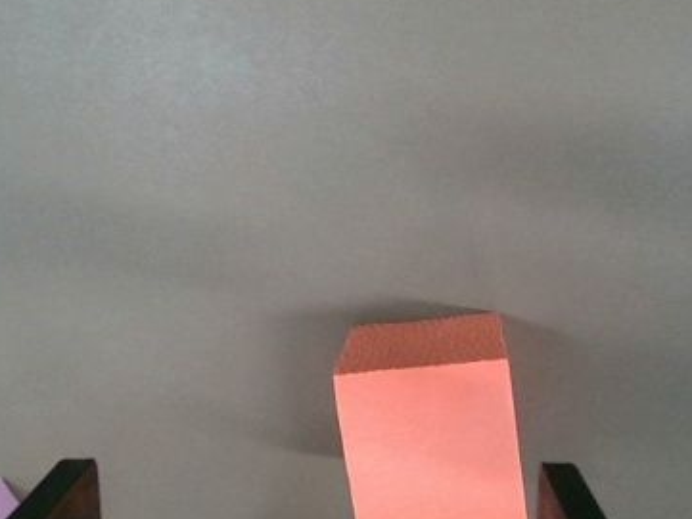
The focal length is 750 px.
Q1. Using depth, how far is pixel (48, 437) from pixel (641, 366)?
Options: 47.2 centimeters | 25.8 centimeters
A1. 25.8 centimeters

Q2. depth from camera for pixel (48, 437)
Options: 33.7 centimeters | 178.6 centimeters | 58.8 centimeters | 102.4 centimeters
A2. 33.7 centimeters

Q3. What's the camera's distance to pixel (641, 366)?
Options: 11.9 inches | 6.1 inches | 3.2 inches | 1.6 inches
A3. 11.9 inches

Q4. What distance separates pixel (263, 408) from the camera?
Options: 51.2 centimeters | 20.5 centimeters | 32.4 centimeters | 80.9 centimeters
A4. 32.4 centimeters

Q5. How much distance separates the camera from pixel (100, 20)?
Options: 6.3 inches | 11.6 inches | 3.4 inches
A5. 11.6 inches

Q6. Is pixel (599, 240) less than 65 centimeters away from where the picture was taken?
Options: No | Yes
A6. Yes

